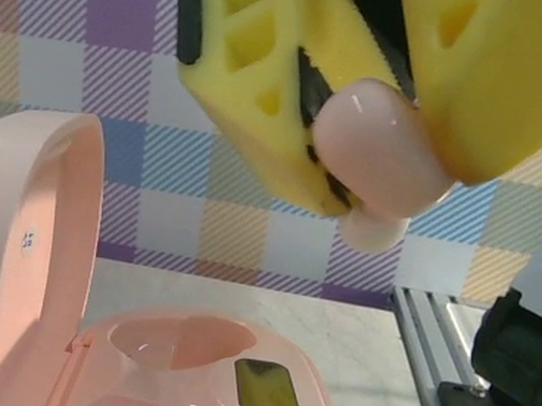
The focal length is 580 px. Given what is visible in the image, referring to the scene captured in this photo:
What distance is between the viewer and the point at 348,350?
61.6 centimetres

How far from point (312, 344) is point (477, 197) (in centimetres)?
29.1

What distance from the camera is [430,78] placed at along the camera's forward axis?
0.07 metres

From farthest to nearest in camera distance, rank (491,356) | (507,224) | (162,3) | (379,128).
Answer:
(507,224) > (162,3) > (491,356) > (379,128)

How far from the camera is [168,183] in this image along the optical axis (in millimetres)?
761

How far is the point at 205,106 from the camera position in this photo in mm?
100

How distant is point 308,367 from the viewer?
91 millimetres

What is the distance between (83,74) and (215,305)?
1.110ft

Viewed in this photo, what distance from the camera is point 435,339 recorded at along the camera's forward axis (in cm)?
67.5

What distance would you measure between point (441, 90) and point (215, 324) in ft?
0.17

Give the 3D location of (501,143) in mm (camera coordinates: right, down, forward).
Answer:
(29, -7, 78)

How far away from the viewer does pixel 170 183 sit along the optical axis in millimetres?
761

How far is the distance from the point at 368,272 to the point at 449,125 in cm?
72.6

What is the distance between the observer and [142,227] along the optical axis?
78.2 centimetres

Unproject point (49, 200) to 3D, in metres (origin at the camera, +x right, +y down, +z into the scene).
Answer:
(-0.035, 0.000, 0.089)

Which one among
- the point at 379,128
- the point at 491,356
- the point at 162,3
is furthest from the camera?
the point at 162,3

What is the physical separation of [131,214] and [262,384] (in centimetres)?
72.1

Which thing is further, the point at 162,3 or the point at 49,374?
the point at 162,3

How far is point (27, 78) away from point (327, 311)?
480 mm

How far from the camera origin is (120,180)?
2.502ft

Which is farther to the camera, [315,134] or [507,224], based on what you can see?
[507,224]

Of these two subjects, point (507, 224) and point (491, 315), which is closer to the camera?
point (491, 315)

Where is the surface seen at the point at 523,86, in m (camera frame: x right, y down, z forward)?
(0.031, -0.014, 0.077)
